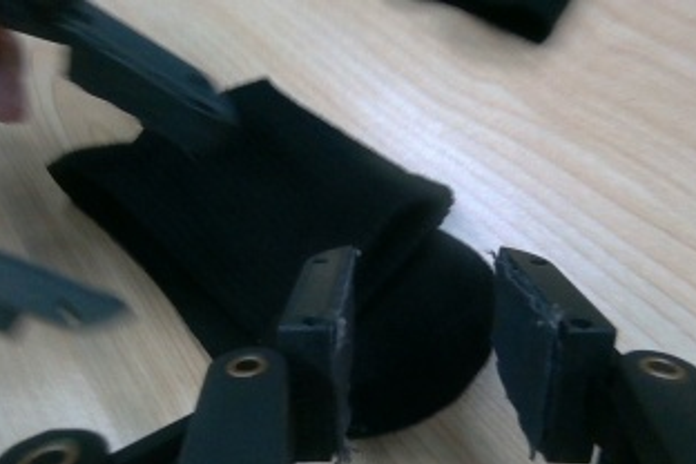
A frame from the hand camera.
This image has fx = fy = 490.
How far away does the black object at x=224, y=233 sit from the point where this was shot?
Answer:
About 164 millimetres.
